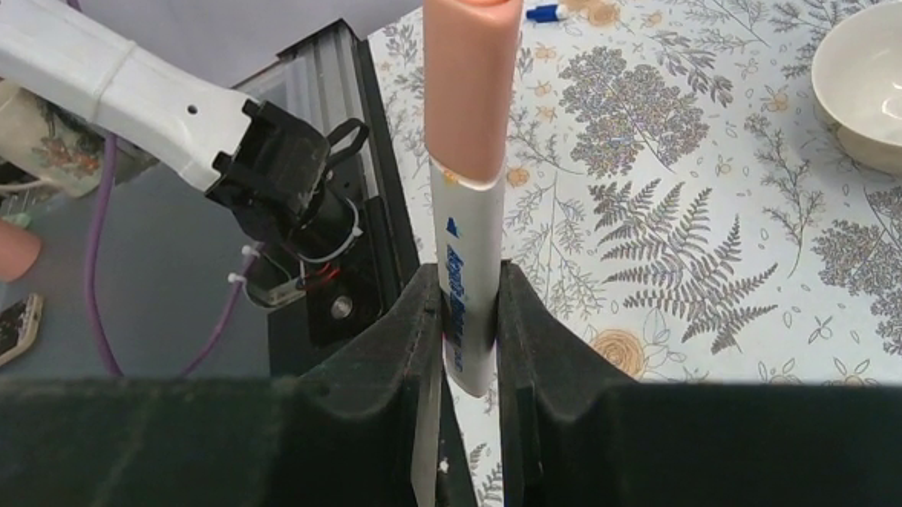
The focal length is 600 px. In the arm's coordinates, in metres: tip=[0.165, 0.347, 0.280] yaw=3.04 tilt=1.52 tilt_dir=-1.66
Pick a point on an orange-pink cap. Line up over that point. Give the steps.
Orange-pink cap: at (473, 54)
Where the gripper would land: (649, 487)
Gap right in the picture ≈ 0.032 m (measured in the arm's xy plane; from this camera angle, the point appears left of the landing spot)
Gap up in the picture ≈ -0.016 m (measured in the arm's xy plane; from this camera angle, the point appears above the landing spot)
Picture right, in the arm's axes = (cos(yaw), sin(yaw)) = (cos(3.04), sin(3.04)) = (-0.995, 0.101)
Picture up, in the arm's axes = (-sin(yaw), cos(yaw)) = (-0.101, -0.995)
Move = gap right * picture right + gap up * picture up = 0.032 * (-0.995, 0.101) + (-0.016) * (-0.101, -0.995) = (-0.030, 0.019) m
Goal = tip + move = (0.165, 0.347) + (-0.030, 0.019) = (0.135, 0.366) m
Length of the move = sqrt((-0.030)^2 + 0.019^2) = 0.036 m
Lined up to begin with (within 0.02 m)? 0.036 >= 0.02, so no
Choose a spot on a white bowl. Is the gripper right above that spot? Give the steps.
White bowl: at (898, 101)
Where the gripper would land: (649, 487)
Gap right in the picture ≈ 0.202 m
Gap up in the picture ≈ 0.214 m
Picture right, in the arm's axes = (cos(yaw), sin(yaw)) = (cos(3.04), sin(3.04)) = (-0.995, 0.101)
Picture up, in the arm's axes = (-sin(yaw), cos(yaw)) = (-0.101, -0.995)
Move = gap right * picture right + gap up * picture up = 0.202 * (-0.995, 0.101) + 0.214 * (-0.101, -0.995) = (-0.223, -0.193) m
Goal = tip + move = (0.165, 0.347) + (-0.223, -0.193) = (-0.058, 0.154) m
Length of the move = sqrt((-0.223)^2 + (-0.193)^2) = 0.295 m
Lined up (within 0.02 m)? 0.295 >= 0.02, so no
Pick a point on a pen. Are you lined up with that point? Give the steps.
Pen: at (464, 227)
Where the gripper would land: (649, 487)
Gap right in the picture ≈ 0.017 m (measured in the arm's xy plane; from this camera angle, the point appears left of the landing spot)
Gap up in the picture ≈ -0.016 m (measured in the arm's xy plane; from this camera angle, the point appears above the landing spot)
Picture right, in the arm's axes = (cos(yaw), sin(yaw)) = (cos(3.04), sin(3.04)) = (-0.995, 0.101)
Picture up, in the arm's axes = (-sin(yaw), cos(yaw)) = (-0.101, -0.995)
Move = gap right * picture right + gap up * picture up = 0.017 * (-0.995, 0.101) + (-0.016) * (-0.101, -0.995) = (-0.015, 0.018) m
Goal = tip + move = (0.165, 0.347) + (-0.015, 0.018) = (0.150, 0.365) m
Length of the move = sqrt((-0.015)^2 + 0.018^2) = 0.023 m
Lined up (within 0.02 m)? 0.023 >= 0.02, so no
